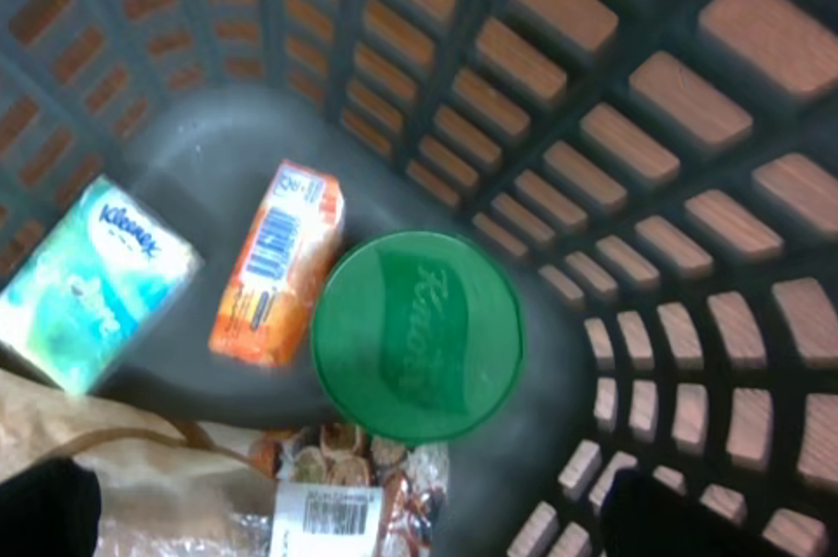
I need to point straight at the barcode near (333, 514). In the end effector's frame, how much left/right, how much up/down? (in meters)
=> It's 0.004 meters to the left and 0.093 meters down.
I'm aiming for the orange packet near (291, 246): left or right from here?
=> Left!
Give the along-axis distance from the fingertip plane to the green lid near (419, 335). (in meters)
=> Looks like 0.076 meters.
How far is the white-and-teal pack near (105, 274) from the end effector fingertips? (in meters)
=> About 0.163 meters.
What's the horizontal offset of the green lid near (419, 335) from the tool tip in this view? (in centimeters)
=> I'd say 2.3 centimeters to the right.
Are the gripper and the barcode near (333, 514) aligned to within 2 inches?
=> No.
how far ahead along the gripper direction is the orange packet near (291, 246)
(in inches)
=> 4.7 inches ahead.
